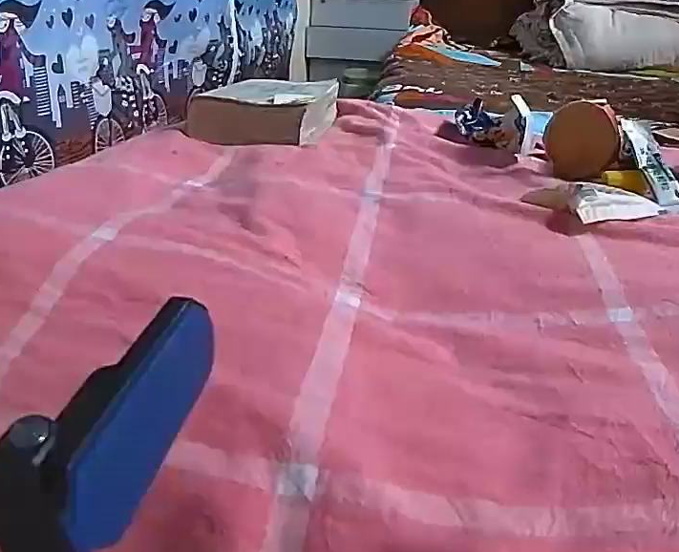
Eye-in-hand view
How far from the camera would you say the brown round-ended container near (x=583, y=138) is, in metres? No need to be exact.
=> It's roughly 0.33 metres from the lens.
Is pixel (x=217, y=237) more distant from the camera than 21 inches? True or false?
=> False.
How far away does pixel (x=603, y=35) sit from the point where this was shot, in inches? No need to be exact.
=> 71 inches, roughly.
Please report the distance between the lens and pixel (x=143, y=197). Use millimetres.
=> Close to 293 millimetres.
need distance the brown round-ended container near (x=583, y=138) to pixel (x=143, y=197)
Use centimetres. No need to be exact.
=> I'd say 26 centimetres.
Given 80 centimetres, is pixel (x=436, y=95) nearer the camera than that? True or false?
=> False.
